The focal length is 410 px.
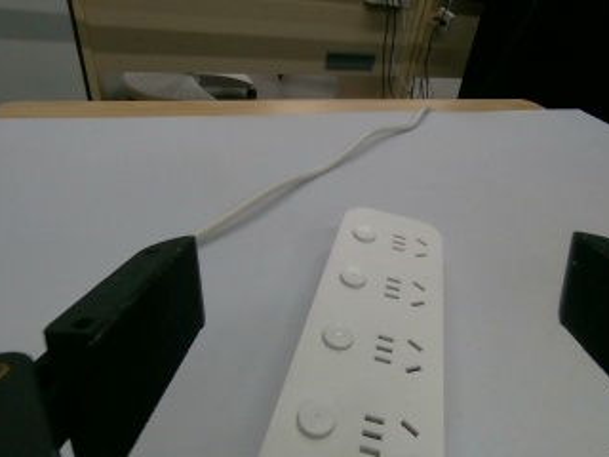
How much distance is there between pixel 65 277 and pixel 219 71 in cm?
130.8

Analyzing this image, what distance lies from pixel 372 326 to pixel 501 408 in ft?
0.268

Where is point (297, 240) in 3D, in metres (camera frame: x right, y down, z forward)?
(-0.004, 0.009, 0.293)

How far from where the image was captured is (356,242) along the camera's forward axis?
25.1cm

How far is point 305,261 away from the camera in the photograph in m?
0.277

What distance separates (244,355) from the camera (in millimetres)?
214

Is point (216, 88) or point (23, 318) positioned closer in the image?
point (23, 318)

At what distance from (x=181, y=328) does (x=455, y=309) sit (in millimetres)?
209

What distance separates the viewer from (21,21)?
3.828 ft

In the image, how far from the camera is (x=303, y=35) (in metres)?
1.417

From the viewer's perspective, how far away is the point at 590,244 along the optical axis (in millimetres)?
83

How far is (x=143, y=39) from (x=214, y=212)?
1.213 meters

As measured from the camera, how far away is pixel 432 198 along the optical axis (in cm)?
36.3

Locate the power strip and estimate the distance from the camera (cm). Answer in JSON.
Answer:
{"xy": [366, 343], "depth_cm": 19.0}

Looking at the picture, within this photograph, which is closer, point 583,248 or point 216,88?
point 583,248

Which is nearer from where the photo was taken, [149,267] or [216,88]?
[149,267]

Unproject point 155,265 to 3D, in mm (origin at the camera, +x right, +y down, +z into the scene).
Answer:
(-29, 7, 84)

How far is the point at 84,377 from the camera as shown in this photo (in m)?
0.063
